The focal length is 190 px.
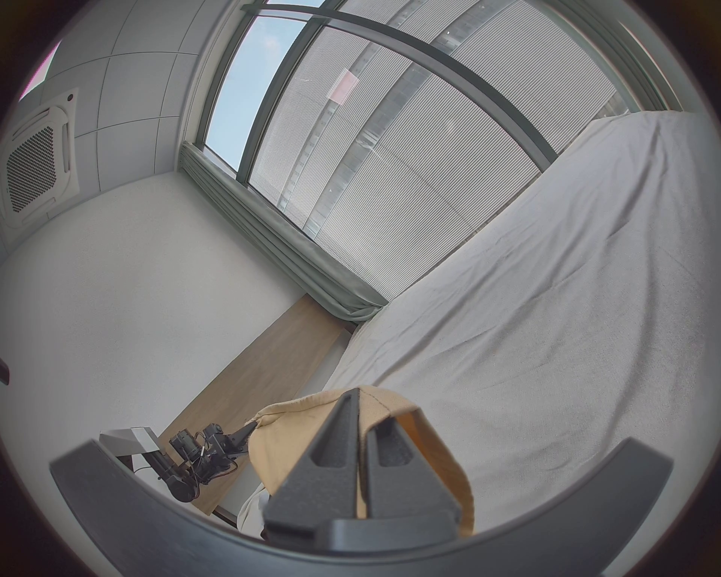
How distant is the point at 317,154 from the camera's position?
3.703 feet

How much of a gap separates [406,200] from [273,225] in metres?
0.930

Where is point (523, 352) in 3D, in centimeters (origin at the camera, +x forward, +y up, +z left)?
(26.3, -10.9, -28.0)

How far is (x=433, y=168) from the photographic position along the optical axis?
933 millimetres

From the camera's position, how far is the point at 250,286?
1.274 m

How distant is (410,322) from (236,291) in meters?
1.135

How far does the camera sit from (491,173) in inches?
32.26

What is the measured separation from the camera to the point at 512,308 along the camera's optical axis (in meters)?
0.357

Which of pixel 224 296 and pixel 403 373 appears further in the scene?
pixel 224 296

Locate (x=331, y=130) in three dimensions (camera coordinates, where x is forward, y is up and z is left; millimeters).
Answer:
(1017, 1000, 184)

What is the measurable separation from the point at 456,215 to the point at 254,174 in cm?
160.5

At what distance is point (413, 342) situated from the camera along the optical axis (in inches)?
24.89

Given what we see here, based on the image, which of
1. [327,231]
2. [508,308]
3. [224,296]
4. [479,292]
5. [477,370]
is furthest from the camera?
[327,231]

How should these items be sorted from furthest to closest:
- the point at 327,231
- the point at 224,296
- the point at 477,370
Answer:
the point at 327,231 → the point at 224,296 → the point at 477,370

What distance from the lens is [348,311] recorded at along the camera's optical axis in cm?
137.7

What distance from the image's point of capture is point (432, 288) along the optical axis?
2.804 feet

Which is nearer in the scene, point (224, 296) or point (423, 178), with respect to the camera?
point (423, 178)

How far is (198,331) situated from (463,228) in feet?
5.375

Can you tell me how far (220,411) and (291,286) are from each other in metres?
0.980

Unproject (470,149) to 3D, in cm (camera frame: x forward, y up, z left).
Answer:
(80.6, 73.5, -58.2)

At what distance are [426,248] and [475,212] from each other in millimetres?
358

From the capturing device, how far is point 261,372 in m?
0.957
